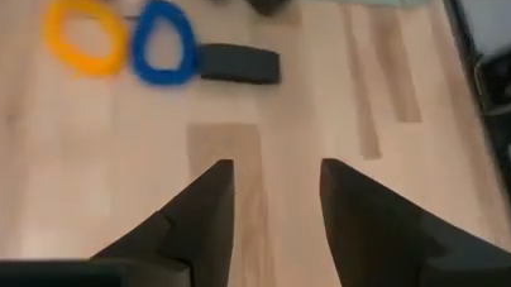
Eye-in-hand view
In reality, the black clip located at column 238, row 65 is 2.4 centimeters wide.
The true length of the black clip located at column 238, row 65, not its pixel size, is 5.4 centimeters.
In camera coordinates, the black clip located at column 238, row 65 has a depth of 26.1 centimeters.
